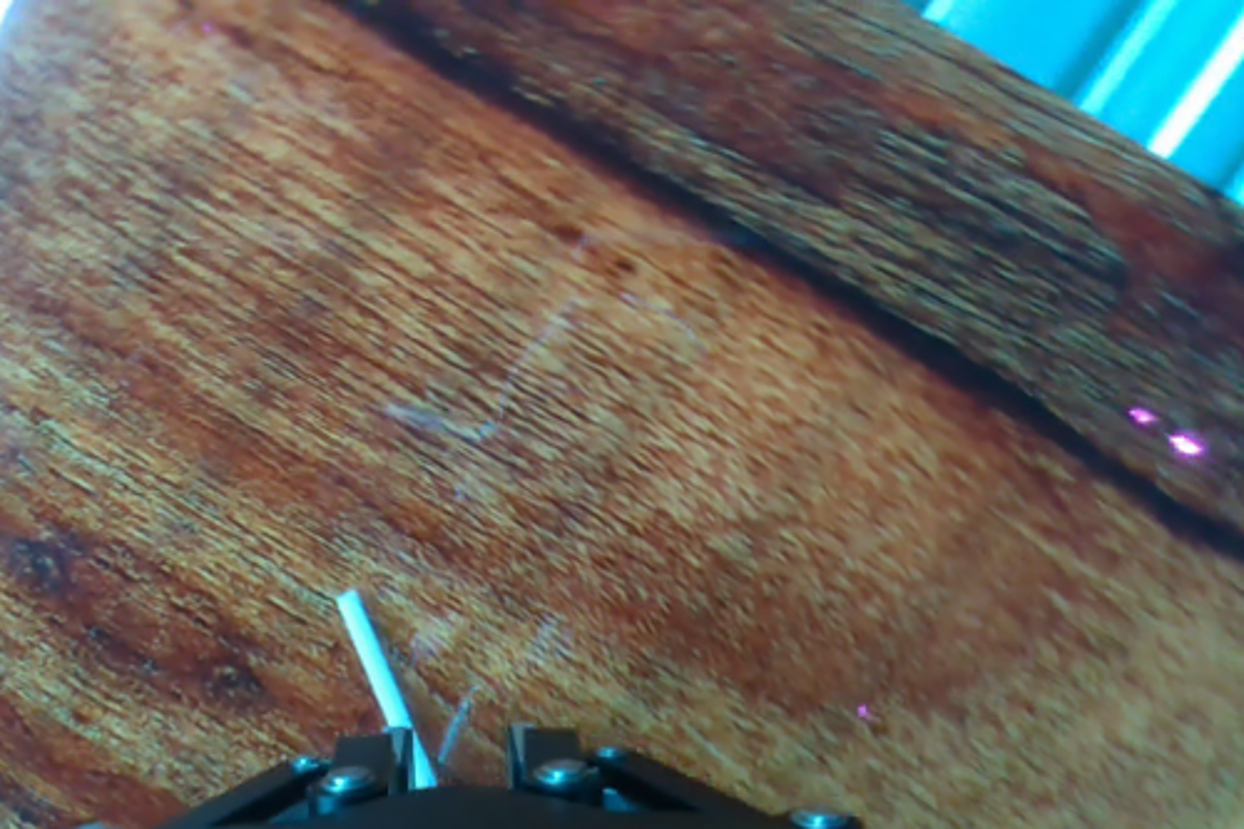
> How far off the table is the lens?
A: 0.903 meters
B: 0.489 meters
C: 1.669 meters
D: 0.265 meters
D
